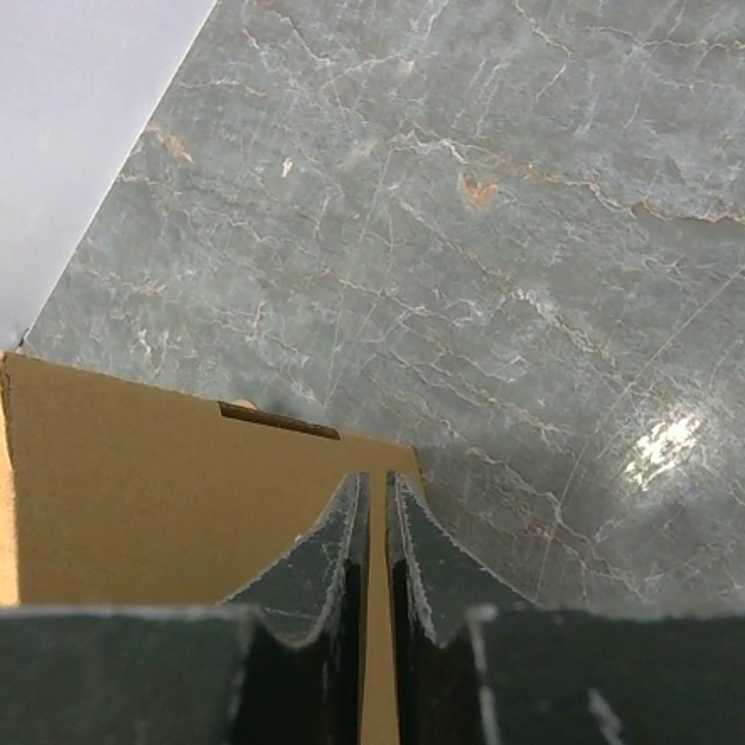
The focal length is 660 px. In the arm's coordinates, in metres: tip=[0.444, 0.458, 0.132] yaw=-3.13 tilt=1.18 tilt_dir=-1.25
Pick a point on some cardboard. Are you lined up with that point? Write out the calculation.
Cardboard: at (37, 481)
Going straight down, the gripper lands at: (561, 502)
Gap right in the image ≈ -0.035 m
Gap up in the image ≈ -0.001 m
Image right, in the arm's axes = (cos(yaw), sin(yaw)) = (cos(-3.13), sin(-3.13)) = (-1.000, -0.012)
Image up, in the arm's axes = (-sin(yaw), cos(yaw)) = (0.012, -1.000)
Move = gap right × image right + gap up × image up = -0.035 × (-1.000, -0.012) + (-0.001) × (0.012, -1.000) = (0.035, 0.001) m
Goal = tip + move = (0.444, 0.458) + (0.035, 0.001) = (0.479, 0.459) m
Distance to move = √(0.035² + 0.001²) = 0.035 m
Lined up (within 0.02 m)? 0.035 ≥ 0.02, so no
